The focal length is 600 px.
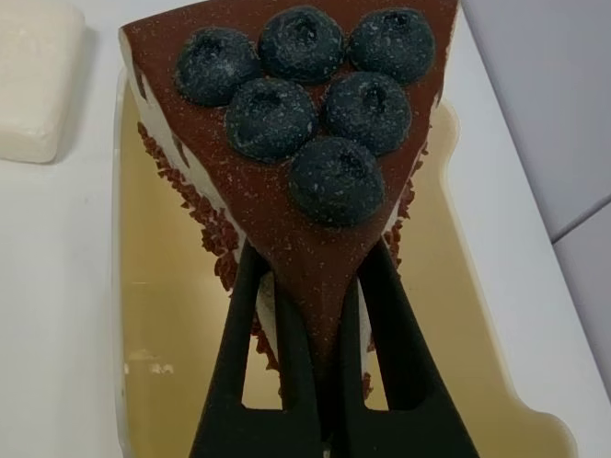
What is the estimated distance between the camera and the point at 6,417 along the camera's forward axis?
8.16 inches

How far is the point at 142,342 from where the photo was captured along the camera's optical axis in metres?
0.238

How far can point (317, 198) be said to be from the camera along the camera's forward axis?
10.5cm

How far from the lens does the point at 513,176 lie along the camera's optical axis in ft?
1.225

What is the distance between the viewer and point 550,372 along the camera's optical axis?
1.007ft

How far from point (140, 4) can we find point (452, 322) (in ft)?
0.809

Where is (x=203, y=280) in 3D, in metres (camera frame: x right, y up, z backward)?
(-0.045, -0.023, -0.257)

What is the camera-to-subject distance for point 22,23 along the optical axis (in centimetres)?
26.7

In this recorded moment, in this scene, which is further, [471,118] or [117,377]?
[471,118]

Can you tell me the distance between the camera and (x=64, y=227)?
253mm

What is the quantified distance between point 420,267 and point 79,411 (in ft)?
0.596

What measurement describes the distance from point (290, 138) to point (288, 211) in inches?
0.54

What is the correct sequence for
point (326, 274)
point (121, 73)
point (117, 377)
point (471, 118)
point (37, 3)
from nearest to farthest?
point (326, 274) < point (117, 377) < point (37, 3) < point (121, 73) < point (471, 118)

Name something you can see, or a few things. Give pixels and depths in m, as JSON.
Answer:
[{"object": "cake slice", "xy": [304, 112], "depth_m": 0.112}]

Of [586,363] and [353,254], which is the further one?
[586,363]

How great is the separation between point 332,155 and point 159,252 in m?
0.169

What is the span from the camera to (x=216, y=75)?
0.117 meters

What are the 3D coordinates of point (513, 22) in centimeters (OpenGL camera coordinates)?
(13.2, 13.3, -40.0)
